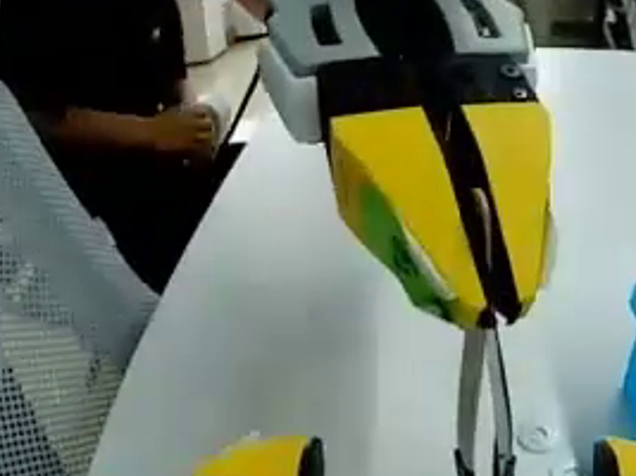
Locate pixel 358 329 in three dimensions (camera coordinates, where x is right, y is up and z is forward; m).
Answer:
(0.018, -0.043, 0.234)

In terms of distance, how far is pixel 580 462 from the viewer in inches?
5.94

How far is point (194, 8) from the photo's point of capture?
370.7cm

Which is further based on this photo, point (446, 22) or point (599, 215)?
point (599, 215)

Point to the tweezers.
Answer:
[470, 420]

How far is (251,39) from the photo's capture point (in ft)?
14.629

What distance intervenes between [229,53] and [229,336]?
4.318 m

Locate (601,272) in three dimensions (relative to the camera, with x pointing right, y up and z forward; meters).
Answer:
(0.147, -0.020, 0.233)

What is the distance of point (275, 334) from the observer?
241mm

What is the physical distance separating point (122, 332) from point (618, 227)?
0.295m

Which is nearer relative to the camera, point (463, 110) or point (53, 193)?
point (463, 110)

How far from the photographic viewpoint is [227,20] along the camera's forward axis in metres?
4.232

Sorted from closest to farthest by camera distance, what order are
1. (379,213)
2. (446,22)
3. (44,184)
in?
(379,213)
(446,22)
(44,184)

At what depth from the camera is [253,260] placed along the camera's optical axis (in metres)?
0.295

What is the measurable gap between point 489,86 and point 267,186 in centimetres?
27.0

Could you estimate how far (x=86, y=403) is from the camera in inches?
9.36

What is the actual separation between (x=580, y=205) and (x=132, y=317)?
0.918 feet

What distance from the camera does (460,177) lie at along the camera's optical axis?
0.357ft
